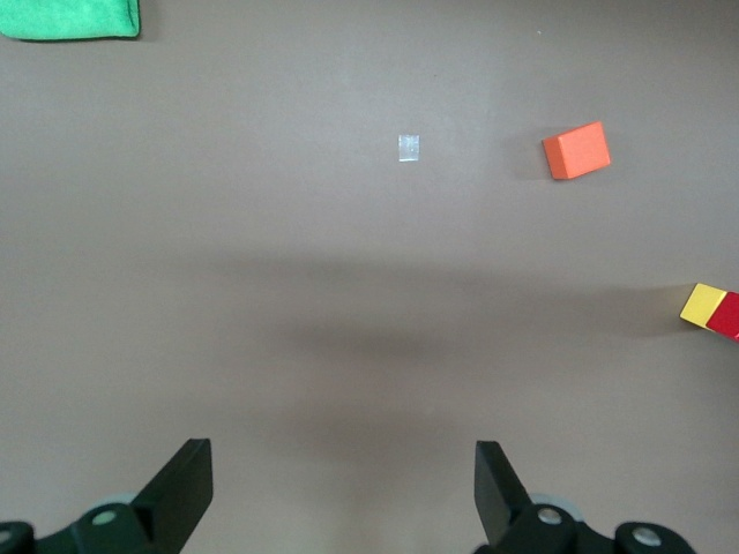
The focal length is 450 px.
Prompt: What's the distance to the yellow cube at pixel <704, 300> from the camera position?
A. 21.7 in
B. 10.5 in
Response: A.

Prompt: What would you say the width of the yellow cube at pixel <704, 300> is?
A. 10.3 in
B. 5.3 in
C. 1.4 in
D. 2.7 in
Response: C.

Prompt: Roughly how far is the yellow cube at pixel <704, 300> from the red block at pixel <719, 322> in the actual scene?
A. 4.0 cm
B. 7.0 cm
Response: A.

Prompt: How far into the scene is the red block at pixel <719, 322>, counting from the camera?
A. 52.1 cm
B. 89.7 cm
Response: A.

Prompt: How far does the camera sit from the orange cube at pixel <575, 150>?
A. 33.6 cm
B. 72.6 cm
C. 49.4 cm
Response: C.

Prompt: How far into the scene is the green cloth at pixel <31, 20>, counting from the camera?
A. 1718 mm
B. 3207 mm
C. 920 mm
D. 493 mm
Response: D.

